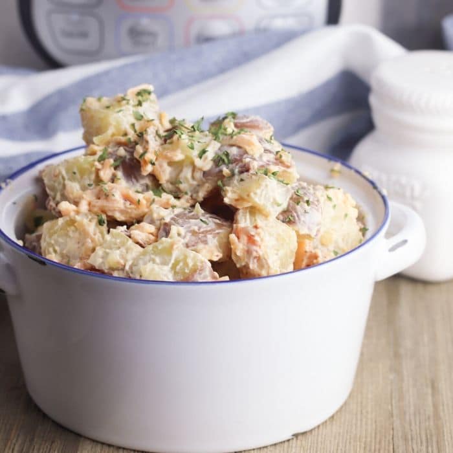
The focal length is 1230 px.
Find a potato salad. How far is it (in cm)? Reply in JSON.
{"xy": [184, 198], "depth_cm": 40.4}
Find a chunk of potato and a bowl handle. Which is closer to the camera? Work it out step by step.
Chunk of potato: at (171, 263), depth ≈ 37.5 cm
Bowl handle: at (401, 241), depth ≈ 42.8 cm
Compare the depths: 37.5 < 42.8
Answer: chunk of potato
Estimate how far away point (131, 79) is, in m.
0.562
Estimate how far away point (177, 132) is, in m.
0.406
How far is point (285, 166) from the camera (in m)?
0.407
